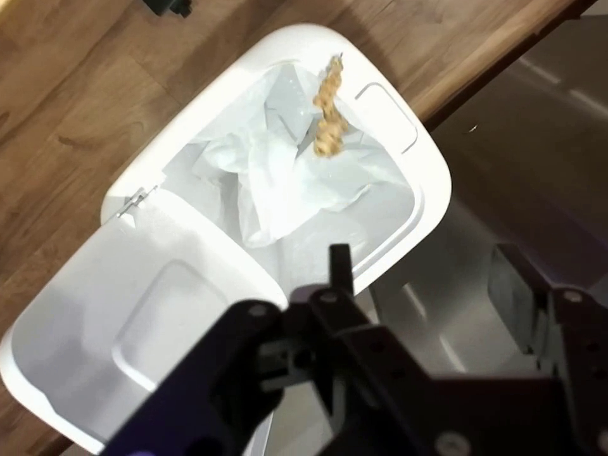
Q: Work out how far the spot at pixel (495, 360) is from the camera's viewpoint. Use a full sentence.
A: Seen from the camera, the spot at pixel (495, 360) lies at a depth of 43.6 cm.
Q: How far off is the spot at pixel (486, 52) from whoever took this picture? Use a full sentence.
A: Along the camera's viewing axis, the spot at pixel (486, 52) is 101.2 cm out.
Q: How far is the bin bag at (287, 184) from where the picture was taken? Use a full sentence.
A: The camera depth at the bin bag at (287, 184) is 76.5 cm.
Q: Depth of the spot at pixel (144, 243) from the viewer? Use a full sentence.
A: In this image, the depth of the spot at pixel (144, 243) is roughly 51.8 cm.
